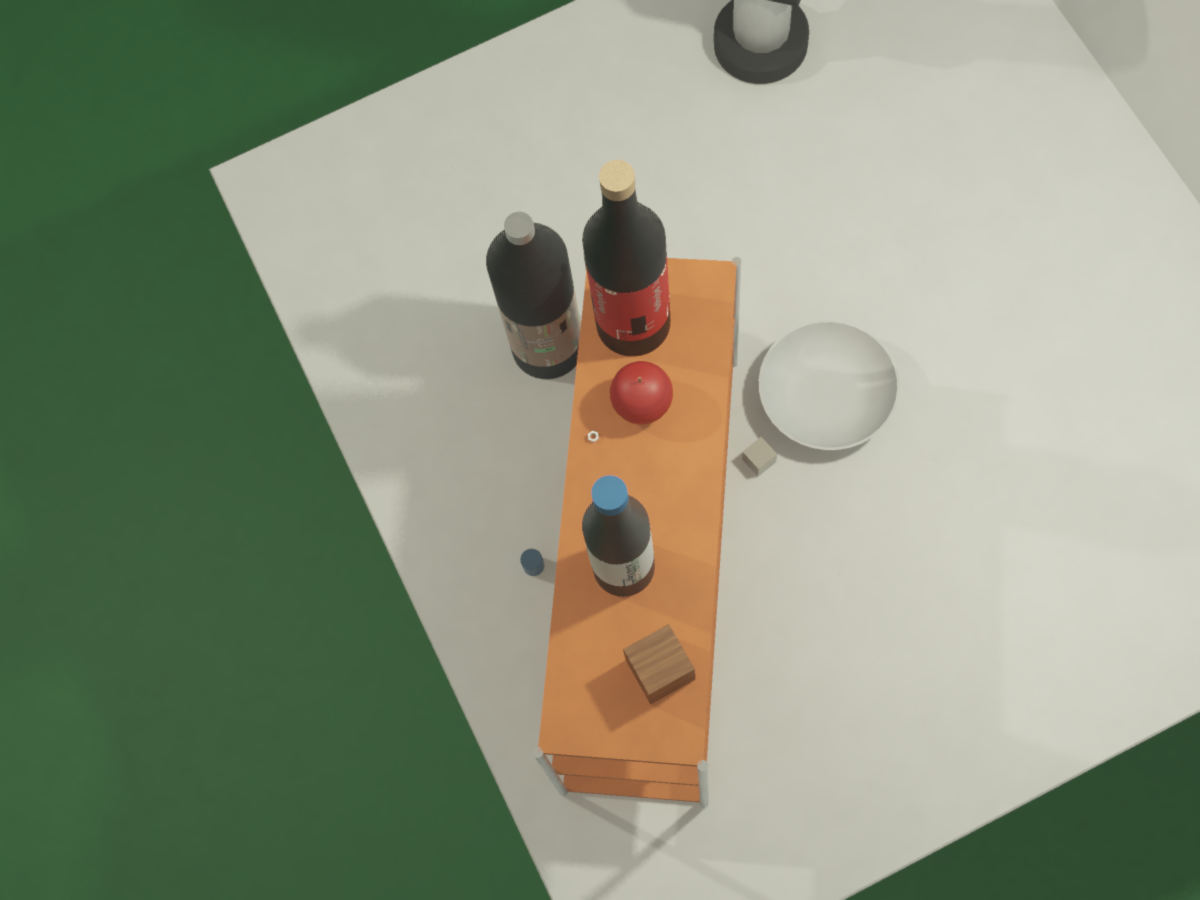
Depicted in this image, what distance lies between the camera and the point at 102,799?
2.457 metres

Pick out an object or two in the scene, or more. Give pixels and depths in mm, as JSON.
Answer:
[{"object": "bottle", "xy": [535, 296], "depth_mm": 1689}, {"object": "cylinder", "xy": [532, 562], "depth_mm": 1801}]

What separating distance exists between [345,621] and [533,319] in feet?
3.099

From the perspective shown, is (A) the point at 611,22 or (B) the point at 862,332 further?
(A) the point at 611,22

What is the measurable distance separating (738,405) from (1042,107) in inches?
21.50

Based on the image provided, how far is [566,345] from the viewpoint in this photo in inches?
72.31

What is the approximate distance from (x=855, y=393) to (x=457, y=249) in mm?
517

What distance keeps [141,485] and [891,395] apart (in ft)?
4.419

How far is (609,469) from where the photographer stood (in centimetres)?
157.4

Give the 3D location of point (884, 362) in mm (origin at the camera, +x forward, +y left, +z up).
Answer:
(1854, -329, 101)

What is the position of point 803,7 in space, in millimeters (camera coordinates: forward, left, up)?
(2055, -261, 568)

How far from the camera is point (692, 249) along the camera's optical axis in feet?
6.398

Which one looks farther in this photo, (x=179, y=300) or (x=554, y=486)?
(x=179, y=300)

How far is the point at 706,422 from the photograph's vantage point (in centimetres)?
158.4

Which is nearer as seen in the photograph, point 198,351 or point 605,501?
point 605,501

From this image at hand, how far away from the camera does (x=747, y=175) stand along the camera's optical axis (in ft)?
6.493

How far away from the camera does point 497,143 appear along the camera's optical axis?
2017 millimetres

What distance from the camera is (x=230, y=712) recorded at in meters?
2.489
